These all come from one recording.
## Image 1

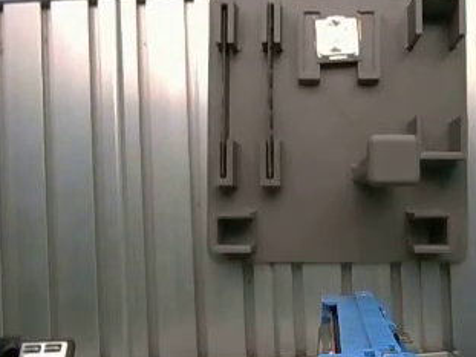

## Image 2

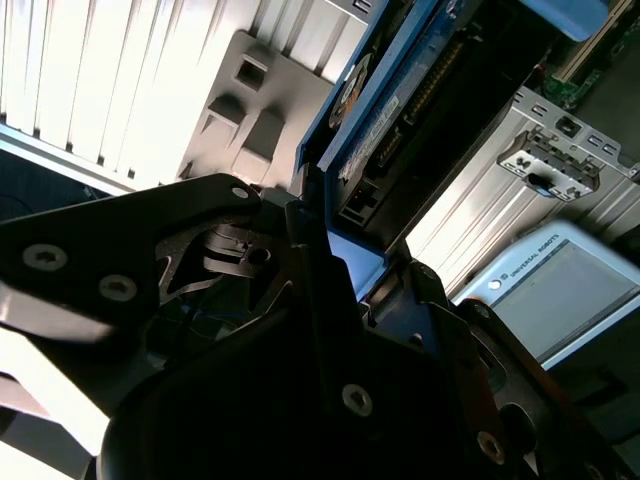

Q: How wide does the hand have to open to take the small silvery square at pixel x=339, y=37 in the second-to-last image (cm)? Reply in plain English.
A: That'd be about 3.4 cm.
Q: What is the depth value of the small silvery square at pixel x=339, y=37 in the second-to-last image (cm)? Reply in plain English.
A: Close to 47.6 cm.
